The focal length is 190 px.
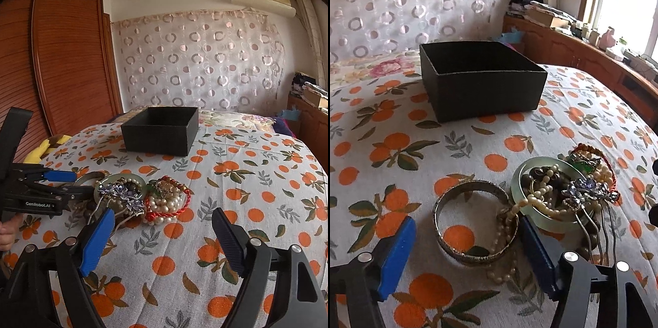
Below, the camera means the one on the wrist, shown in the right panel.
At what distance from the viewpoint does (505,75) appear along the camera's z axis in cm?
18.0

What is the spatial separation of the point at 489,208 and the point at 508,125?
4.14 inches

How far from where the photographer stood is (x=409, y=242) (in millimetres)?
93

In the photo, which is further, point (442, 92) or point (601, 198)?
point (442, 92)

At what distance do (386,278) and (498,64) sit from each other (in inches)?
11.93

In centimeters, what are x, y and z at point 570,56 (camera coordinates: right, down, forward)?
(65.7, -86.6, 130.6)

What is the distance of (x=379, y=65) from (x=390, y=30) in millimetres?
927

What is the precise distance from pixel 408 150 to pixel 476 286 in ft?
0.42

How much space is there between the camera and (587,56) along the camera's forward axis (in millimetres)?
1174

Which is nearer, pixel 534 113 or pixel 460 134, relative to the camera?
pixel 460 134

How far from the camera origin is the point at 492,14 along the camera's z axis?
5.488 ft

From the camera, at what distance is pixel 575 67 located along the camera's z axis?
1.31m

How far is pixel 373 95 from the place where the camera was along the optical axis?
0.22 metres

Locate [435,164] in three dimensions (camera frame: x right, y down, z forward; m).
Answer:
(-0.050, 0.001, 0.159)

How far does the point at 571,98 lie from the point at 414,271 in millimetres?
320

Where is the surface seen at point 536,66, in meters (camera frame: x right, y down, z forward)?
(0.055, -0.117, 0.208)

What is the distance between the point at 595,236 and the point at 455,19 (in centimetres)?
217.8

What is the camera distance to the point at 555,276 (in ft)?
0.22

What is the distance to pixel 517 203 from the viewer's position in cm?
12.9

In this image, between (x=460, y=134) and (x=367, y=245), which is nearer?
(x=367, y=245)

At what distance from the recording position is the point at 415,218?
12.5 cm

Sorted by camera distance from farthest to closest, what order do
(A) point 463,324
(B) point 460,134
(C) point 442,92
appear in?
(B) point 460,134 → (C) point 442,92 → (A) point 463,324

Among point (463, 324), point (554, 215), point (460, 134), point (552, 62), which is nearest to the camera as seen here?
point (463, 324)
